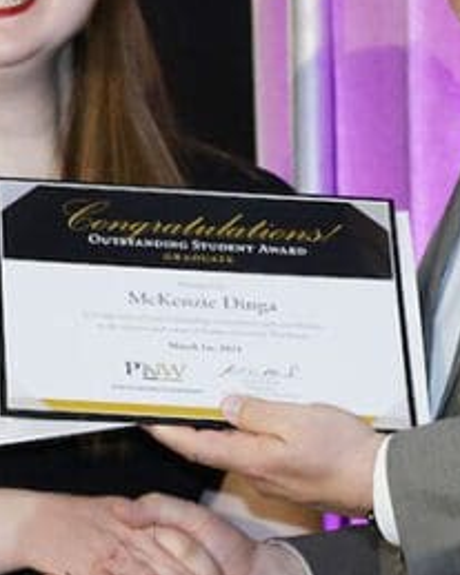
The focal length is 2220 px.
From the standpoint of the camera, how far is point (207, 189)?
2.68 meters

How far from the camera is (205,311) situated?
95.9 inches

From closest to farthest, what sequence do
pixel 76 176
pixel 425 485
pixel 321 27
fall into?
pixel 425 485, pixel 76 176, pixel 321 27

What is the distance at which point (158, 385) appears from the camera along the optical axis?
2.39m

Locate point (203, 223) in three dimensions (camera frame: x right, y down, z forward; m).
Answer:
(-0.03, -0.07, 2.50)

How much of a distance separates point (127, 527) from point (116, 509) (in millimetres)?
25

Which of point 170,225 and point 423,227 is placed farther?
point 423,227

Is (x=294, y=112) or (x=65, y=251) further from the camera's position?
(x=294, y=112)

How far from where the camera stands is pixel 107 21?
9.40 ft

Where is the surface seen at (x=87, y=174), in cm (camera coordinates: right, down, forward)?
(-18, -14, 280)

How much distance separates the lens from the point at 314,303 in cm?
247

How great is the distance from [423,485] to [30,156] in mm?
885

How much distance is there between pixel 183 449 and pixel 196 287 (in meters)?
0.20

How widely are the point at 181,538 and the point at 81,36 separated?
0.69 metres

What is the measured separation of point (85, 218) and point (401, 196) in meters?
1.47

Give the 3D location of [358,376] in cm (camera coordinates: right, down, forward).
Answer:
(14, 10, 243)

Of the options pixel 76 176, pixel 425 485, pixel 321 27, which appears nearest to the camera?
pixel 425 485

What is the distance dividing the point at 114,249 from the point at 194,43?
1.80 meters

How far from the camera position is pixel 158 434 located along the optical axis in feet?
7.71

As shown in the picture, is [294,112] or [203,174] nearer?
[203,174]

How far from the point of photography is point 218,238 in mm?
2494

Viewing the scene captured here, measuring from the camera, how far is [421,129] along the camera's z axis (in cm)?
374

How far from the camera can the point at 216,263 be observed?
2478 mm
